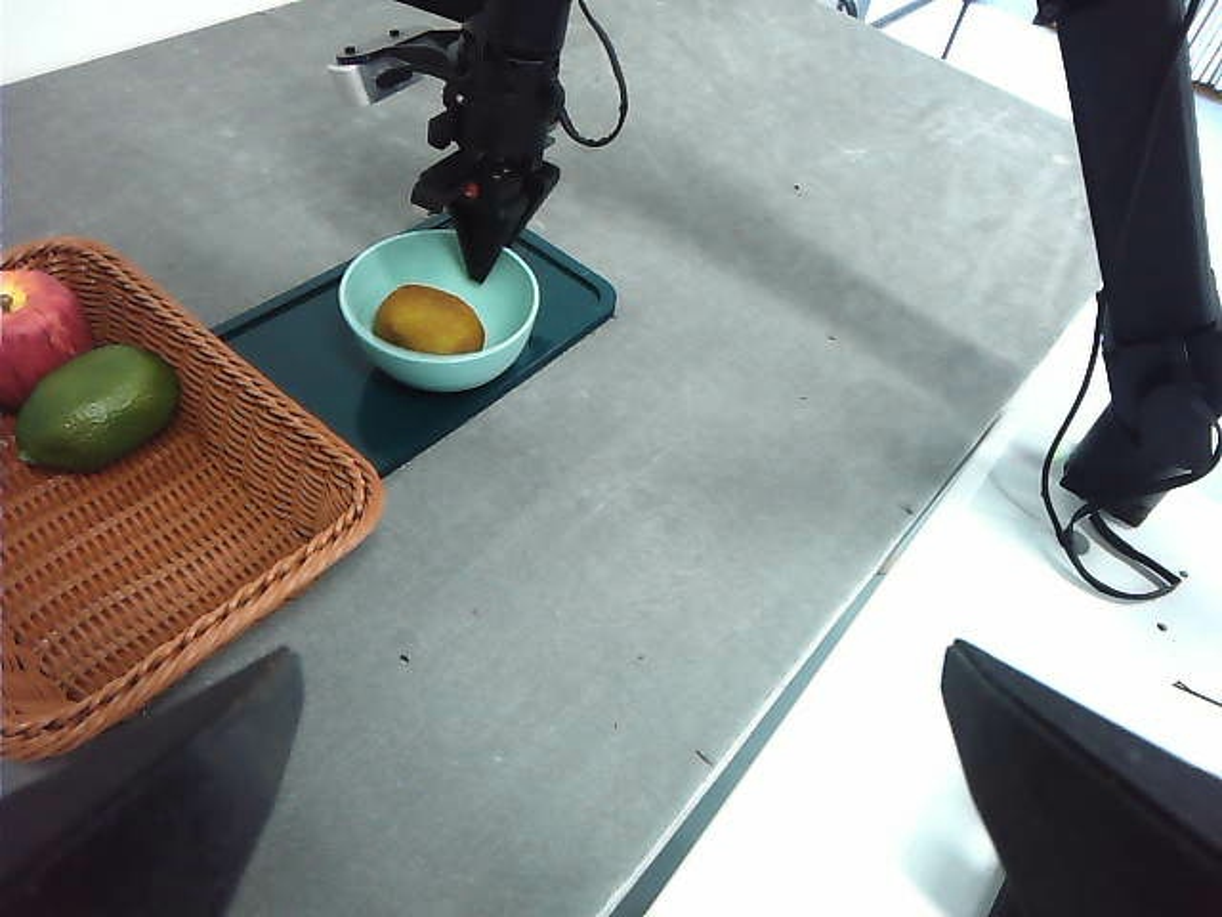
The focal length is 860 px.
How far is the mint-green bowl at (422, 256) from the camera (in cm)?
52.8
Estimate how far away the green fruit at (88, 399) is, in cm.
43.4
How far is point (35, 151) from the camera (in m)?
0.67
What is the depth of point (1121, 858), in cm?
8.4
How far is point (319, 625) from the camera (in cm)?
44.8
